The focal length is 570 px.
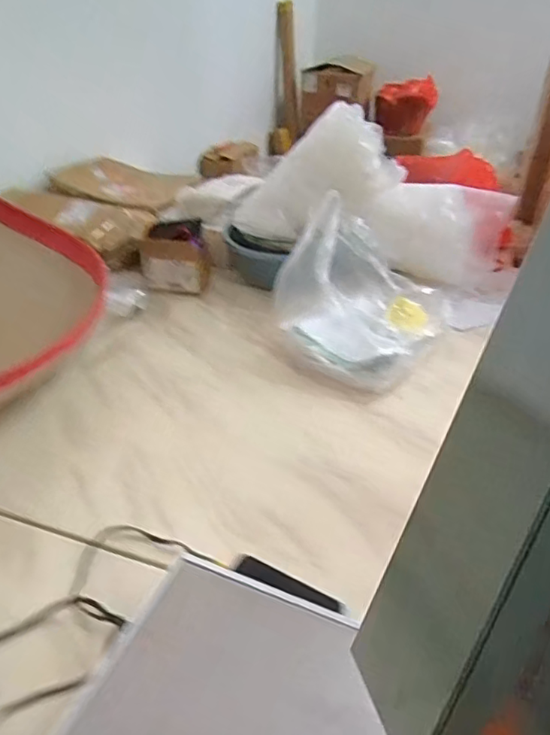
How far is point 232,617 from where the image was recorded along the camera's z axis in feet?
1.720

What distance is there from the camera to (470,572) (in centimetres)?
80.5

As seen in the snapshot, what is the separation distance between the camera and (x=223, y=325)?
122.2cm

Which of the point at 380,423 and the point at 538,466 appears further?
the point at 380,423

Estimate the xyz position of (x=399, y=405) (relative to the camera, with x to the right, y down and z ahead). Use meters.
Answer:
(0.218, 0.067, 1.003)

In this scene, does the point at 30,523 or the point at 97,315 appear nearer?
the point at 30,523

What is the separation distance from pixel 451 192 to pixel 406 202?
0.113 meters

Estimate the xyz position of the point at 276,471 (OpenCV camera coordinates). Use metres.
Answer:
(0.002, 0.155, 0.865)

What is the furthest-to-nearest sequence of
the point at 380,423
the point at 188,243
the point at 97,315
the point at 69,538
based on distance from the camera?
the point at 188,243, the point at 97,315, the point at 380,423, the point at 69,538

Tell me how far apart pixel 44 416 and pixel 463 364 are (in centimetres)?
78.3

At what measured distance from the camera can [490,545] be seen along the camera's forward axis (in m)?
0.804

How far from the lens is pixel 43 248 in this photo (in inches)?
49.66

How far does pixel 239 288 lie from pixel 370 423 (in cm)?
55.7

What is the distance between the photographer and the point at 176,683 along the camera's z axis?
479 mm

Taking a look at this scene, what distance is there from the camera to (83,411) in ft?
3.129

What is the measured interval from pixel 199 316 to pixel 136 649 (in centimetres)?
83.6

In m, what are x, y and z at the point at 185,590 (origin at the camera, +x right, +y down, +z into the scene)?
(-0.084, 0.208, 0.545)

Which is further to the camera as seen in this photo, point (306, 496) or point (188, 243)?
point (188, 243)

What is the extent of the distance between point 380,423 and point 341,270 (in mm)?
337

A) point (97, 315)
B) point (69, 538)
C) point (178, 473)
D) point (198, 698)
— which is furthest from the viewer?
point (97, 315)

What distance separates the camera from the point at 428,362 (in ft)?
3.753

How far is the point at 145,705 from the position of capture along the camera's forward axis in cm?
46.3

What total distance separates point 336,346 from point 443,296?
30.0 centimetres
